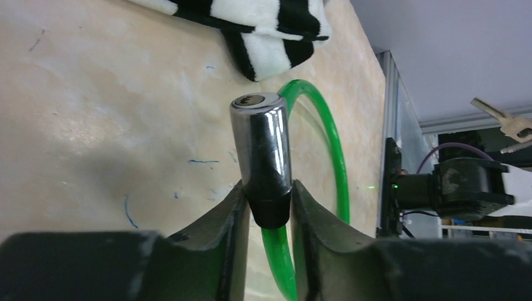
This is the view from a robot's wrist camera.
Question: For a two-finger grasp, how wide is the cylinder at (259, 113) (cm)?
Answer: 2.0 centimeters

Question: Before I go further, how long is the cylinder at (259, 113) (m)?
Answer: 0.060 meters

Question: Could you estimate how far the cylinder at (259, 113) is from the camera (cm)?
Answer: 9.5 centimeters

